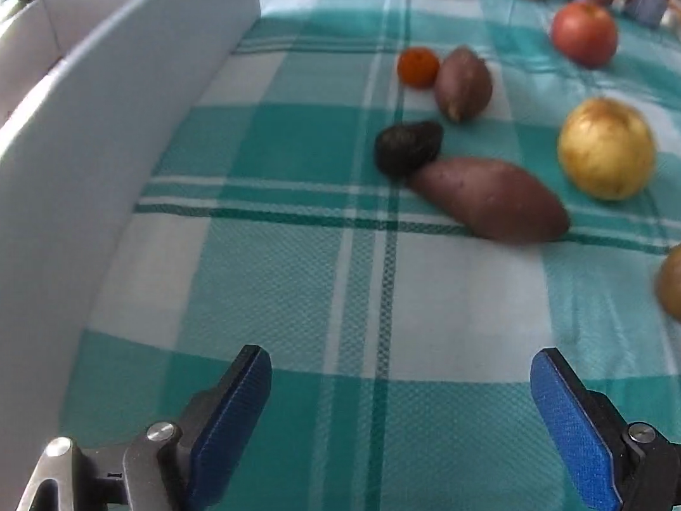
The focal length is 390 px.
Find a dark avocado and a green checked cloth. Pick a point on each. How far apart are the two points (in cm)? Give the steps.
Dark avocado: pixel (407, 146), depth ~ 20.3 cm
Green checked cloth: pixel (340, 284), depth ~ 18.4 cm
Difference in the image plane ~ 7.8 cm
Depth difference = 20.3 - 18.4 = 1.9 cm
Straight-line distance = sqrt(difference in the image plane**2 + depth difference**2) = sqrt(7.8**2 + 1.9**2) = 8.0 cm
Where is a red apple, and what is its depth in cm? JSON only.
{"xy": [584, 33], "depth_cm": 28.7}
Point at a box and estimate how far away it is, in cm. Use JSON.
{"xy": [87, 94], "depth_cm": 13.8}
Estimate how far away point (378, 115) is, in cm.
25.2
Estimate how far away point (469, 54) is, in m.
0.241
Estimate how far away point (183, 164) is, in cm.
22.0
